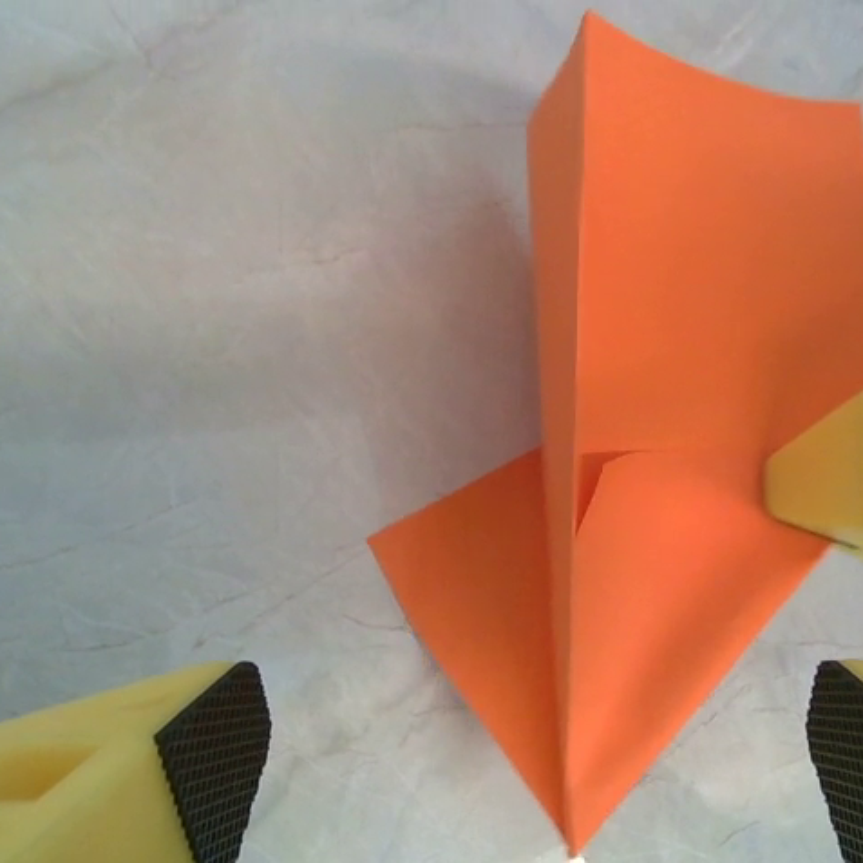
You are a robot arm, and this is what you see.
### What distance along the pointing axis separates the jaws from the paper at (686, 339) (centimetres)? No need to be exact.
10 centimeters.

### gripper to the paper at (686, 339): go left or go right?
Right.

